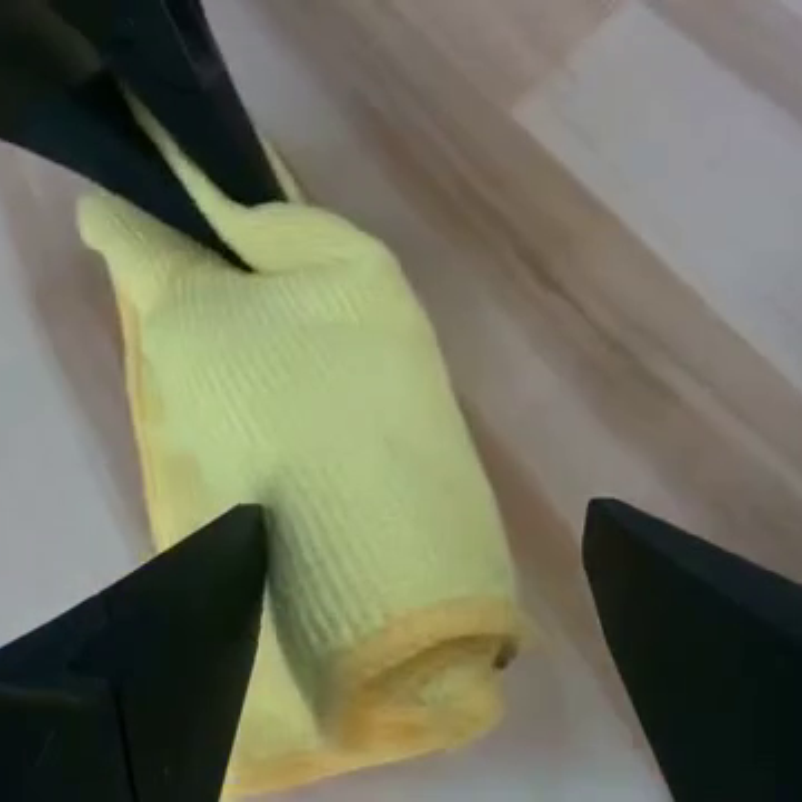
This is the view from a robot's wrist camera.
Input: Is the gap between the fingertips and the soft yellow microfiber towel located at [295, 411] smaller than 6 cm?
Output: Yes
